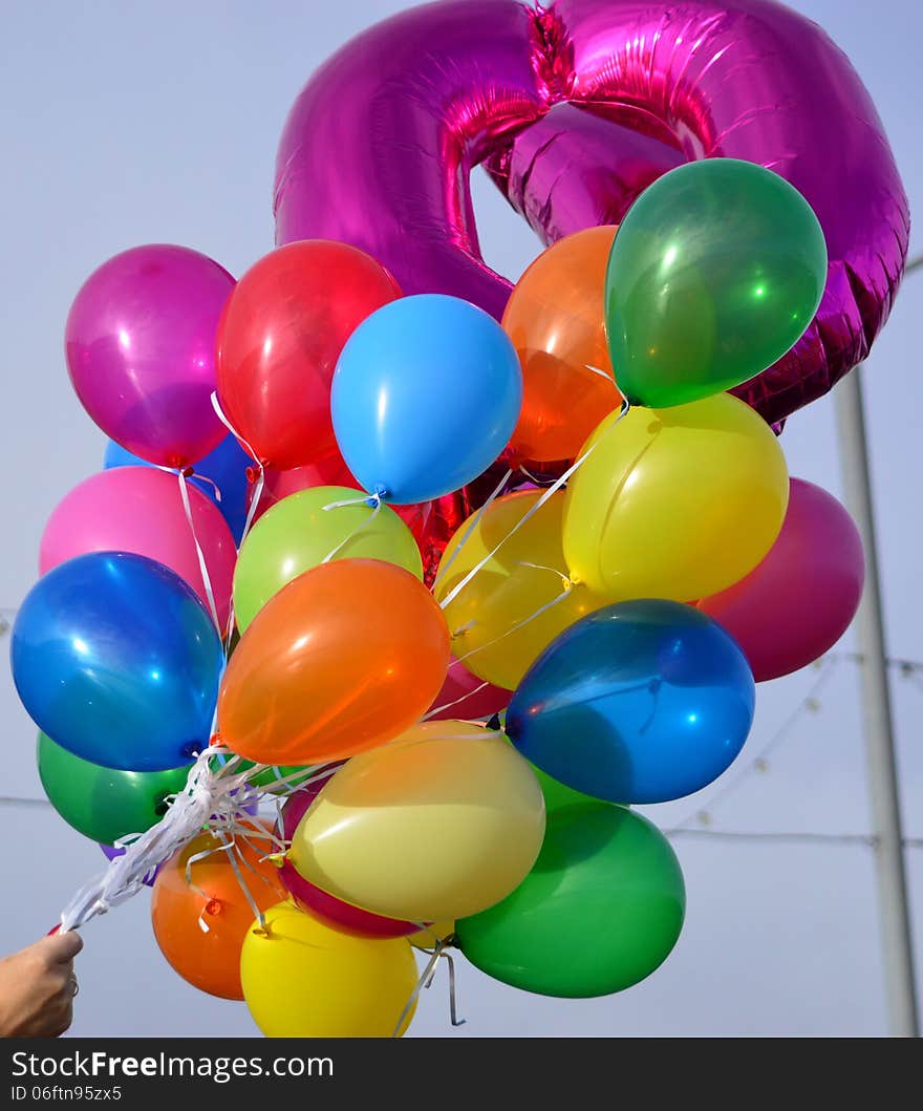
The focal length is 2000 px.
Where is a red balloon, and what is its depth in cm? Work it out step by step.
Pixel: (294, 343)
Endpoints: (258, 456), (328, 241)
Size in the image = √((328 - 258)² + (456 - 241)²) = 226 px
Physical size ≈ 25.2 cm
Distance from the camera = focal length · physical size / size in the image = 2000 · 25.2 / 226 = 223.0 cm
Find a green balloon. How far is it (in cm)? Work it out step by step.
Pixel: (710, 280)
Endpoints: (632, 402), (776, 173)
Size in the image = √((776 - 632)² + (402 - 173)²) = 271 px
Physical size ≈ 27.7 cm
Distance from the camera = focal length · physical size / size in the image = 2000 · 27.7 / 271 = 204.4 cm
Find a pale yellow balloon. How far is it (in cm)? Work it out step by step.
Pixel: (425, 826)
Endpoints: (291, 861), (540, 792)
Size in the image = √((540 - 291)² + (861 - 792)²) = 258 px
Physical size ≈ 26.2 cm
Distance from the camera = focal length · physical size / size in the image = 2000 · 26.2 / 258 = 203.1 cm
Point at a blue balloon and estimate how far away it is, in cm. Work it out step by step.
Pixel: (636, 703)
Endpoints: (507, 728), (751, 681)
Size in the image = √((751 - 507)² + (728 - 681)²) = 248 px
Physical size ≈ 26.3 cm
Distance from the camera = focal length · physical size / size in the image = 2000 · 26.3 / 248 = 212.1 cm
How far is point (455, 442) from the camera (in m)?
2.079
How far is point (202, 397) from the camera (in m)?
2.320
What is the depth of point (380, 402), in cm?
208.3
